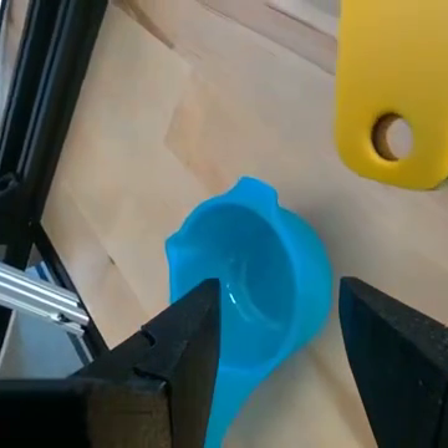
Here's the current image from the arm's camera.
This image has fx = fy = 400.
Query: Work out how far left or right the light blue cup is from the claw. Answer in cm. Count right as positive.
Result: -1.2
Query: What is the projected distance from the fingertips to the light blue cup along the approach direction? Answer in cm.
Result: 5.1
